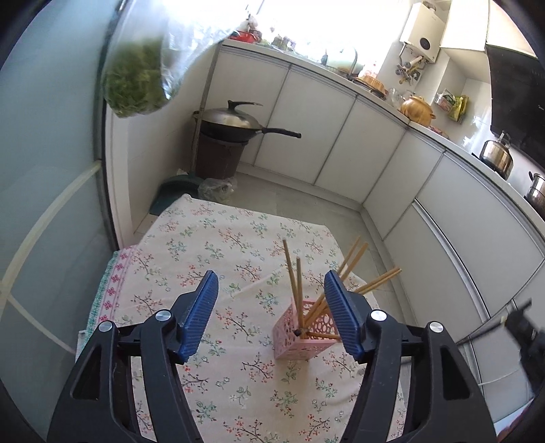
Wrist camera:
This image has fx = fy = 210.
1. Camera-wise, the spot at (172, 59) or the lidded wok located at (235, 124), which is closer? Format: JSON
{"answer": "spot at (172, 59)"}
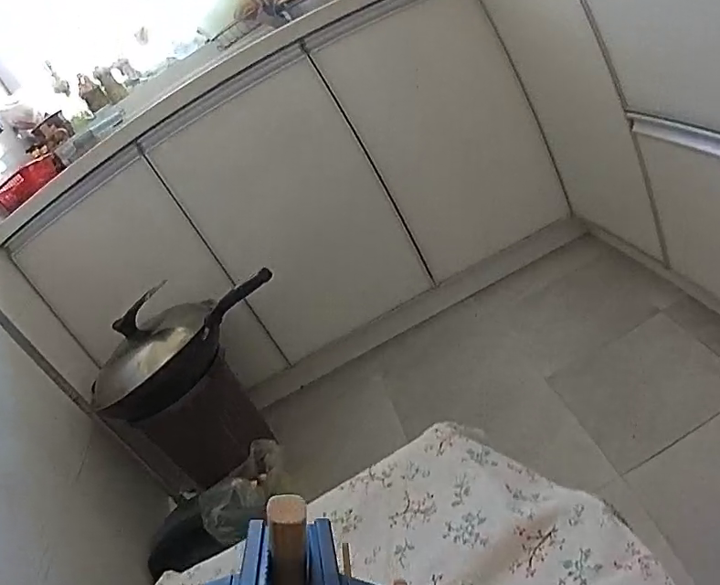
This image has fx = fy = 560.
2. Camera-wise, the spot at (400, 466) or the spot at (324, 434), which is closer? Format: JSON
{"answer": "spot at (400, 466)"}
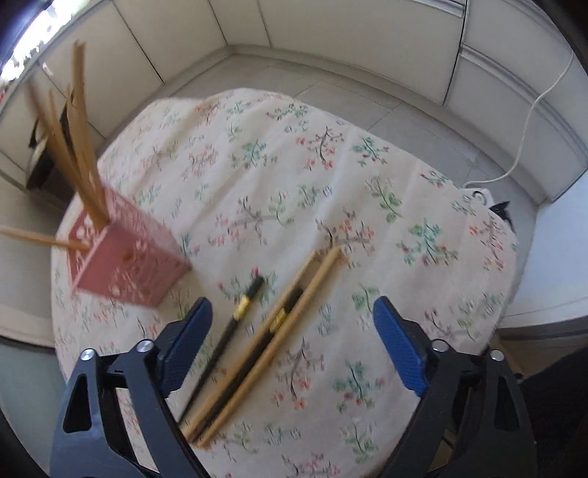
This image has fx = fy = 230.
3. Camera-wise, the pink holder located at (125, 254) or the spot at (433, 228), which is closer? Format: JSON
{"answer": "pink holder located at (125, 254)"}
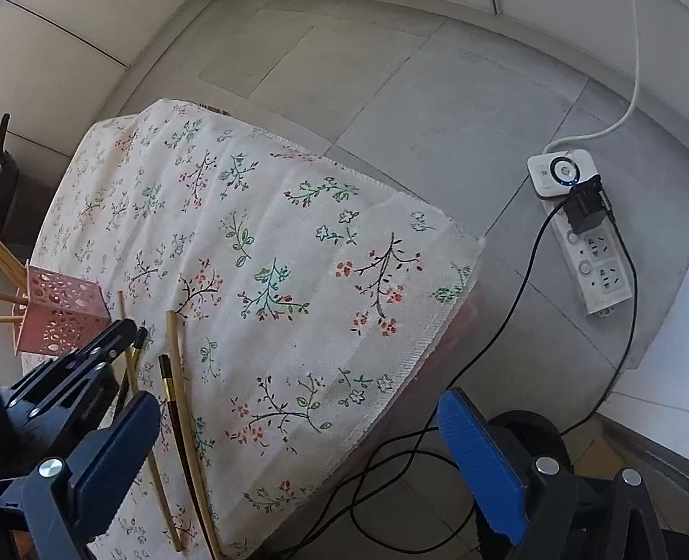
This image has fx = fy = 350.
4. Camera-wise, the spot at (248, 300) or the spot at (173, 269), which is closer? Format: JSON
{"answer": "spot at (248, 300)"}
